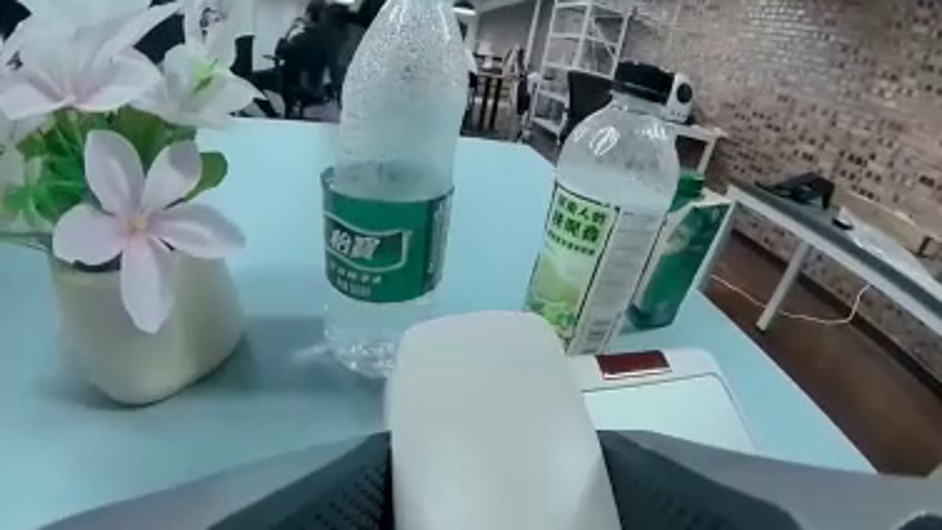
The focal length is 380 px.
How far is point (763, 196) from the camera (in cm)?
114.8
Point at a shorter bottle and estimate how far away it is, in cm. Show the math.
Location: (603, 236)
Edges: (551, 205), (656, 244)
Span in the image = √((656 - 551)² + (244 - 205)²) = 112 px
Physical span ≈ 6.0 cm
Depth = focal length × physical span / span in the image = 380 × 6.0 / 112 = 20.4 cm
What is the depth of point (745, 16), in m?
2.920
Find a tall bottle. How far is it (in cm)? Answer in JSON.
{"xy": [396, 108], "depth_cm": 15.6}
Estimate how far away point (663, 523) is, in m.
0.062
